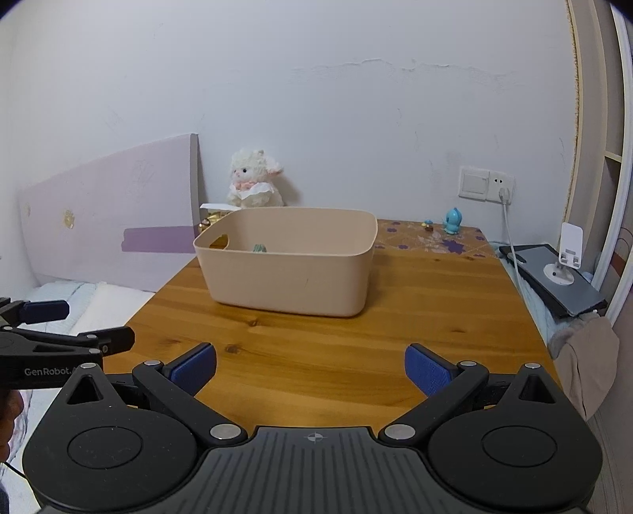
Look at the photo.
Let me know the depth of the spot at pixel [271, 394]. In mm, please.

Depth: 338 mm.

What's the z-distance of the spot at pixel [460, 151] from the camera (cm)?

About 67.2 cm.

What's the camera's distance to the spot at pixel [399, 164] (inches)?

The camera is 28.8 in from the spot at pixel [399, 164].

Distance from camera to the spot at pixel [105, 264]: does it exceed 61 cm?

Yes.

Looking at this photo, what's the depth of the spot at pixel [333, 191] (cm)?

81.1 cm from the camera.

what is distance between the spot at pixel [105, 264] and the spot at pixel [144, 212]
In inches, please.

approx 14.2 in

